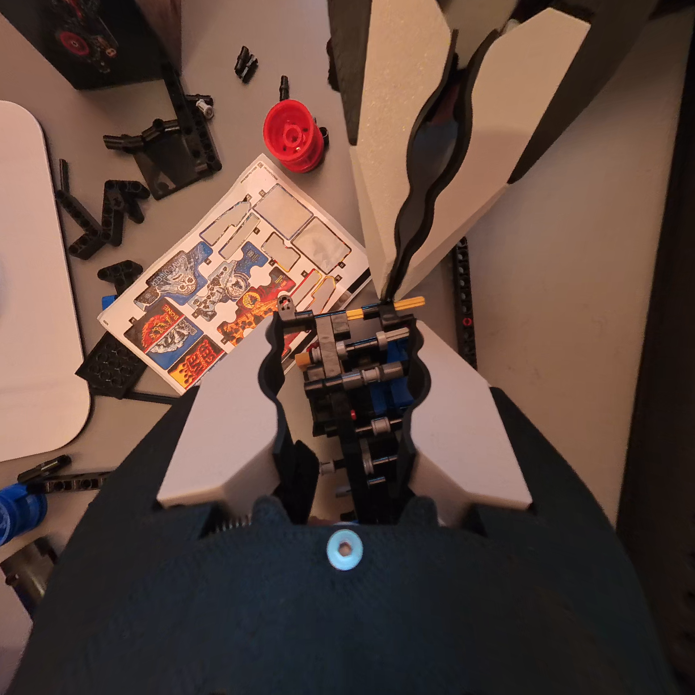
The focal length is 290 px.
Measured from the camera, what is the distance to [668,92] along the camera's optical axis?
0.189 meters

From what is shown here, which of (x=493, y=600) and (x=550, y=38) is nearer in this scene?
(x=493, y=600)

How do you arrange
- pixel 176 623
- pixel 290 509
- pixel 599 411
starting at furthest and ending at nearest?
1. pixel 599 411
2. pixel 290 509
3. pixel 176 623

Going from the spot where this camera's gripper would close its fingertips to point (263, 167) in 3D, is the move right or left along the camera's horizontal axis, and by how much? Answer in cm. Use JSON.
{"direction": "left", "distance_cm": 5.4}

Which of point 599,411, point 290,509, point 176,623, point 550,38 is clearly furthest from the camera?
point 599,411

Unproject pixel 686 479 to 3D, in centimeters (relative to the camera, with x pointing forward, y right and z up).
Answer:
(16.1, 18.8, -7.3)

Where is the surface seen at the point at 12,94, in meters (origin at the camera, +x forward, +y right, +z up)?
(0.191, -0.220, 0.166)

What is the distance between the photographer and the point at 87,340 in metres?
0.185

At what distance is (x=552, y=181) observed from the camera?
0.188 m

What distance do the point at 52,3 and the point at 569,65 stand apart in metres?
0.241

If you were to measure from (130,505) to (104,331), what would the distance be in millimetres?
173

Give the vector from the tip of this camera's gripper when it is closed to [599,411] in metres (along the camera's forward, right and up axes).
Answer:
(0.030, 0.157, -0.055)

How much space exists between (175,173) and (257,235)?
2.58 inches

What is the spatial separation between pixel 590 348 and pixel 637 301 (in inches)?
1.70

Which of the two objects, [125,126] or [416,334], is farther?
[125,126]

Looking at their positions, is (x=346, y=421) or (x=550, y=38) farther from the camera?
(x=346, y=421)

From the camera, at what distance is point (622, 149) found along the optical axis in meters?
0.188

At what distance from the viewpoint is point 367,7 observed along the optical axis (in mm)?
85

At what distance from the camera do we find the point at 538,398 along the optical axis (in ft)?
0.598

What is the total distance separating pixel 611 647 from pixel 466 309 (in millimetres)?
158

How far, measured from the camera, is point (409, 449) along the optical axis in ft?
0.232

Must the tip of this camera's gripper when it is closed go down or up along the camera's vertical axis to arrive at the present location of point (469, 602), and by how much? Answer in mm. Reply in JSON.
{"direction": "down", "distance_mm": 53}

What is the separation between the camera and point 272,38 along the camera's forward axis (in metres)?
0.192

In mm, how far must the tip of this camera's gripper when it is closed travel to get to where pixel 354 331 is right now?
35

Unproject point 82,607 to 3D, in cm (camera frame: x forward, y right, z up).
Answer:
(4.6, -4.2, -4.1)

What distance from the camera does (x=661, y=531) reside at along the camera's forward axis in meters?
0.163

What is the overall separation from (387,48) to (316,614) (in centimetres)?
13.9
